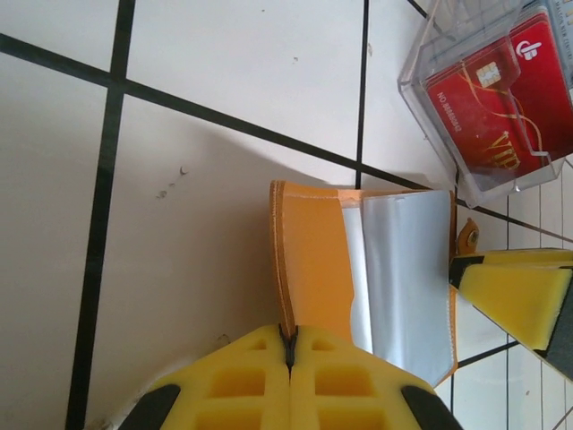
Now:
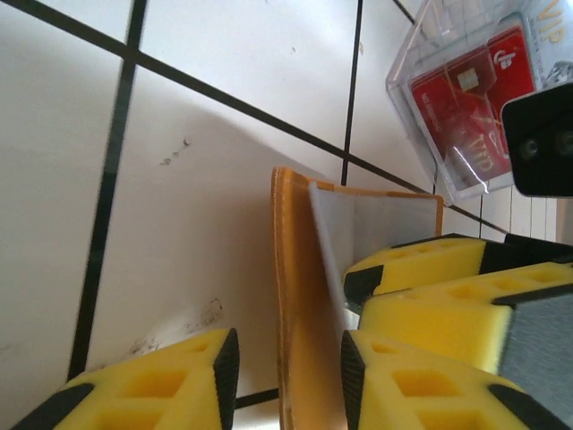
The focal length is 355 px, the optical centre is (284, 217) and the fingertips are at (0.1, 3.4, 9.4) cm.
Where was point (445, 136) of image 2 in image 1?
[465, 136]
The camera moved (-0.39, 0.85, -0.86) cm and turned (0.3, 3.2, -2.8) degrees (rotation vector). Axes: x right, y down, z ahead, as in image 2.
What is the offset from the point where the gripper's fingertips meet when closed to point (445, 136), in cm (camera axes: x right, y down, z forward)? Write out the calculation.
Match in image 1: (465, 136)
Lens distortion: small
Corrected for the turn = (465, 136) rotated by (-0.3, -3.2, 2.8) degrees = (444, 148)
Shift in y = 148 - 136 = 12 px
Pixels from centre = 148 - 217 = -69 px
Depth = (focal length · move down - pixels from centre · move ahead) / shift = (355 · 0.85 - (-69) · (-0.86)) / 12 = (301.75 - 59.34) / 12 = 242.41 / 12 = 20.2 cm
Right of the camera = (x - centre x) · depth / focal length = (445 - 284) · 20.2 / 355 = 9.2 cm
Down from the camera = (y - centre y) · depth / focal length = (136 - 217) · 20.2 / 355 = -4.6 cm
Offset = (right, down, depth) - fingertips = (9.2, -4.6, 20.2) - (0.1, 3.4, 9.4) = (9.1, -8.0, 10.8) cm
Would the fingertips close on that exact spot? no
